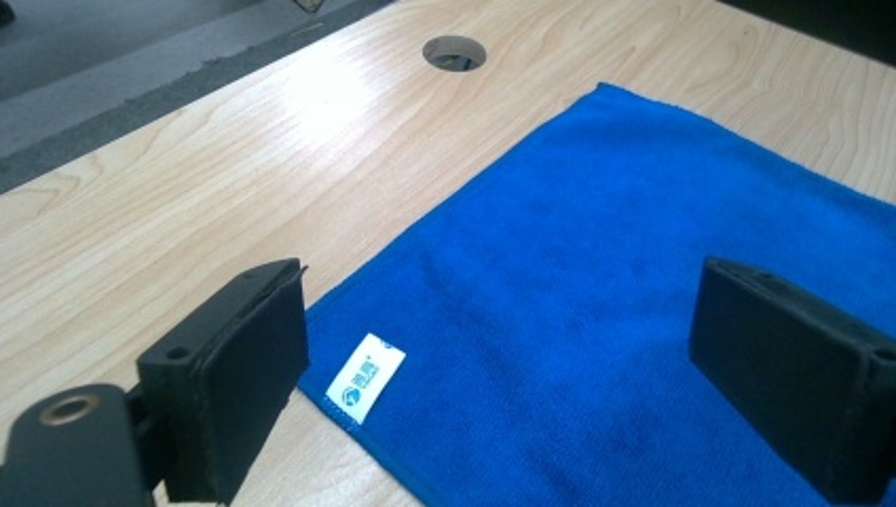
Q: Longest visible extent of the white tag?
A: about 33 millimetres
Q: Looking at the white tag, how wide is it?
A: about 20 millimetres
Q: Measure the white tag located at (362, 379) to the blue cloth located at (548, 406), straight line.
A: about 81 millimetres
